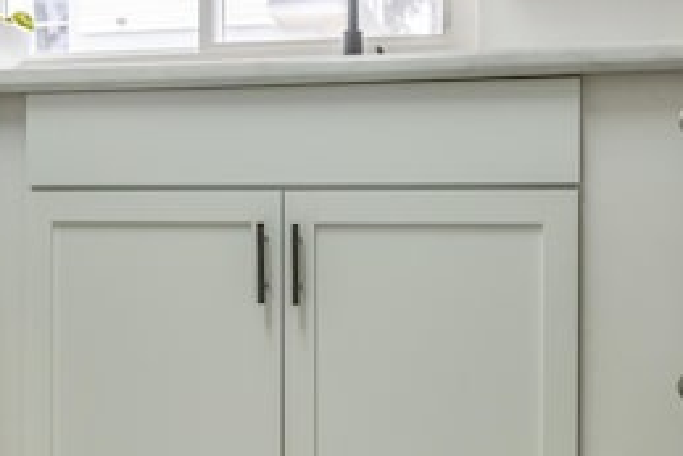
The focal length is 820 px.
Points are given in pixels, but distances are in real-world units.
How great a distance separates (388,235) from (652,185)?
0.43 metres

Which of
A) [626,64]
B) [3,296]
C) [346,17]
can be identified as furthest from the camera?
[346,17]

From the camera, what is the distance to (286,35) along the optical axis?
196 centimetres

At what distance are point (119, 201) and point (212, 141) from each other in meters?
0.20

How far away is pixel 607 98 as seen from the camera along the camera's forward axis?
1.32 m

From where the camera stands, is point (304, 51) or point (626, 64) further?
point (304, 51)

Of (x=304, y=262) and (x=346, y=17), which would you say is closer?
(x=304, y=262)

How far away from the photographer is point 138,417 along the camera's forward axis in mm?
1462

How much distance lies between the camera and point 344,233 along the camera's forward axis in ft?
4.53

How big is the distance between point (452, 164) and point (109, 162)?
2.00ft

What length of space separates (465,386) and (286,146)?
0.50 metres

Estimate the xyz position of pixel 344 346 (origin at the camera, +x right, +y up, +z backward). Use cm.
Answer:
(1, -20, -138)

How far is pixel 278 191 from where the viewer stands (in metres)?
1.40

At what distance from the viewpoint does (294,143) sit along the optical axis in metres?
1.40

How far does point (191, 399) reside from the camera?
1440 mm

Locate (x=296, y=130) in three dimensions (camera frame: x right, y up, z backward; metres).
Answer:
(-0.08, 0.17, -1.39)

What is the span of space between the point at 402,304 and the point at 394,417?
0.19 meters

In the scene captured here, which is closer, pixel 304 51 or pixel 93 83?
pixel 93 83

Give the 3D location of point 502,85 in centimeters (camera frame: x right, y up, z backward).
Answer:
(26, 23, -133)

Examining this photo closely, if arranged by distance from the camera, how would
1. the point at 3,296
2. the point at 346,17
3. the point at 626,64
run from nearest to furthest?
1. the point at 626,64
2. the point at 3,296
3. the point at 346,17

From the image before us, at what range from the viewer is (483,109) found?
133cm

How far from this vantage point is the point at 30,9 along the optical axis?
2134 millimetres

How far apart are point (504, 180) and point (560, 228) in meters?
0.12
